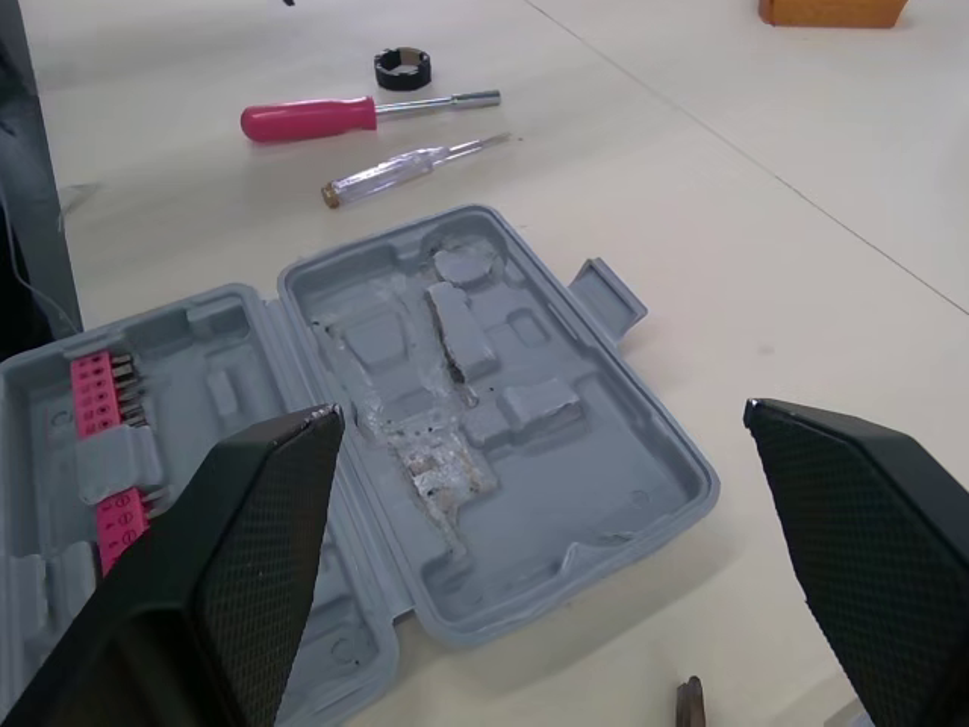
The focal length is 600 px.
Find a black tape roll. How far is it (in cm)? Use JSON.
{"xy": [391, 79], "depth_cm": 43.9}
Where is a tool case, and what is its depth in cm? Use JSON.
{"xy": [512, 465], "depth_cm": 24.2}
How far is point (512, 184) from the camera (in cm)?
37.4
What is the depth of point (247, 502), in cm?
6.7
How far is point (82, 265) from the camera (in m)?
0.332
